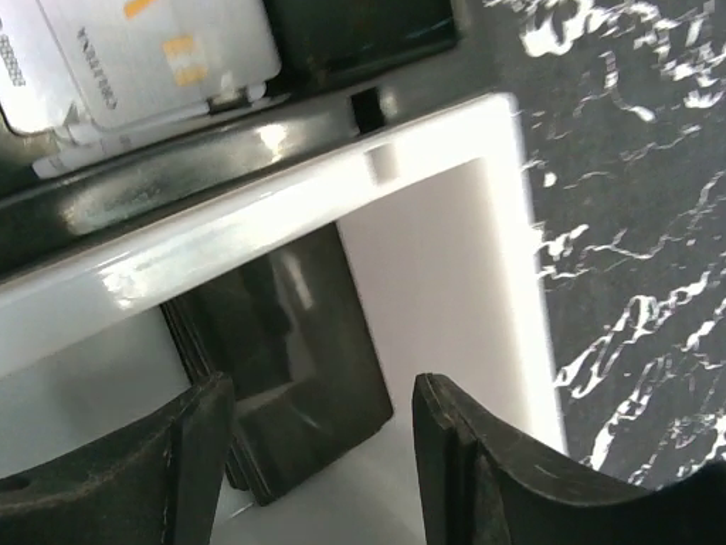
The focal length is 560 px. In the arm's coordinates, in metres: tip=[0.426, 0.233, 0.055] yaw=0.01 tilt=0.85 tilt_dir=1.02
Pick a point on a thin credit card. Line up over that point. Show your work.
Thin credit card: at (148, 44)
Where the gripper would land: (268, 354)
Gap right in the image ≈ -0.034 m
Gap up in the image ≈ 0.084 m
Image right, in the arm's axes = (cos(yaw), sin(yaw)) = (cos(0.01), sin(0.01)) = (1.000, 0.010)
Image up, in the arm's axes = (-sin(yaw), cos(yaw)) = (-0.010, 1.000)
Move = gap right × image right + gap up × image up = -0.034 × (1.000, 0.010) + 0.084 × (-0.010, 1.000) = (-0.035, 0.084) m
Goal = tip + move = (0.426, 0.233) + (-0.035, 0.084) = (0.391, 0.317) m
Distance to move = √((-0.035)² + 0.084²) = 0.091 m
Already lined up (within 0.02 m)? 0.091 ≥ 0.02, so no
